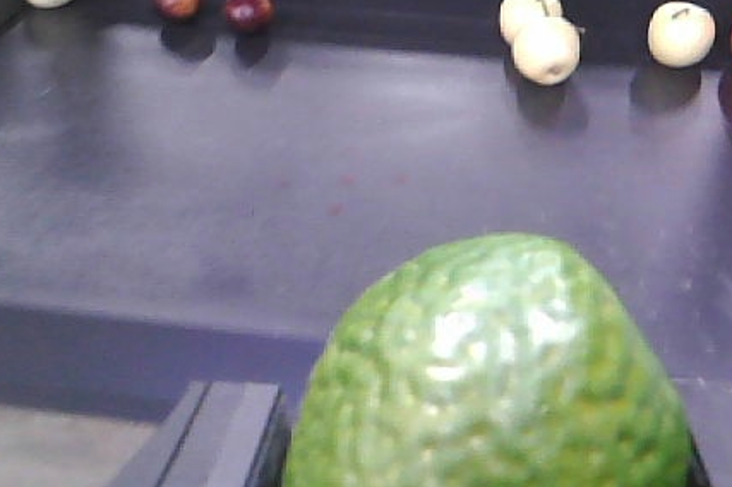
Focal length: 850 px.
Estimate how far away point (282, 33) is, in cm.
115.2
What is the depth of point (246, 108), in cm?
99.3
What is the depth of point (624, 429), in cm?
9.9
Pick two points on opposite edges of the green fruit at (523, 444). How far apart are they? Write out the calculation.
True size ~ 4.9 cm
Edges: (292, 444), (688, 444)
Size in pixels = 688 - 292 = 396 px
